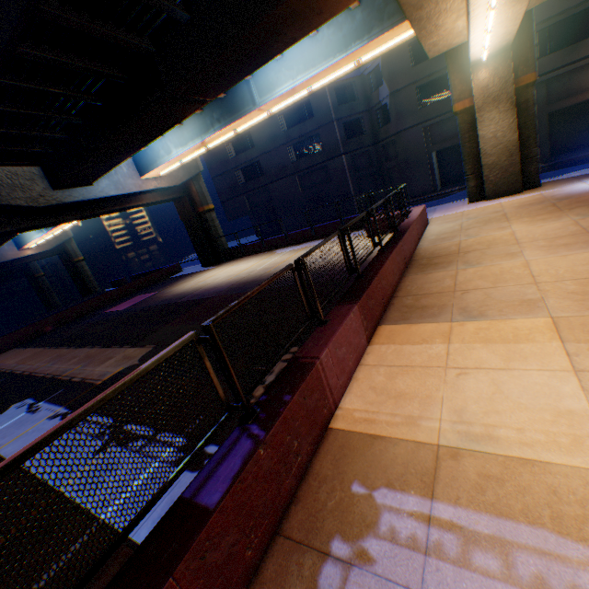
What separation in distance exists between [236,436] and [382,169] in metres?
31.1

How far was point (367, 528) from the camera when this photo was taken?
9.59ft

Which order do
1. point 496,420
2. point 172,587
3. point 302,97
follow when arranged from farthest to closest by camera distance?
point 302,97 → point 496,420 → point 172,587

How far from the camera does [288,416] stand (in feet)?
11.7

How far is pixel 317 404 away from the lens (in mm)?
4152

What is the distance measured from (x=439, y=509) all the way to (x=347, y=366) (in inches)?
96.0

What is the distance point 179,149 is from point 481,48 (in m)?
15.4

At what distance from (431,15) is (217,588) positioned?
13185 millimetres

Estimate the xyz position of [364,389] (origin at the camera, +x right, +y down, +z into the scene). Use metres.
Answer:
(1.15, 1.56, 4.82)

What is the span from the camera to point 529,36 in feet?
40.8

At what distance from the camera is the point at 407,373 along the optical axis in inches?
192

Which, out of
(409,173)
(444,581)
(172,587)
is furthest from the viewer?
(409,173)

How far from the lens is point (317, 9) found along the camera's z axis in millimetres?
8039

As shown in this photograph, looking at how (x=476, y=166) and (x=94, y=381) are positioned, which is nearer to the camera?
(x=94, y=381)

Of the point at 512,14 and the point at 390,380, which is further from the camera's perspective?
the point at 512,14

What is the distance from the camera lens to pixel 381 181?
29.8 m

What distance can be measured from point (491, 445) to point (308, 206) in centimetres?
3087

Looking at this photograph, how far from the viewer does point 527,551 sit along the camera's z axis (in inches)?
94.4

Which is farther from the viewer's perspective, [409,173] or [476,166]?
[409,173]

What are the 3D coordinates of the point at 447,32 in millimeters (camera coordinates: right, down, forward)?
(5410, -9245, 10398)

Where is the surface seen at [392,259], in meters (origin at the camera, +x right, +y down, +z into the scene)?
(2.77, -1.00, 8.33)

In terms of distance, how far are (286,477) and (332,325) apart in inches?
98.5

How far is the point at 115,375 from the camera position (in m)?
8.94
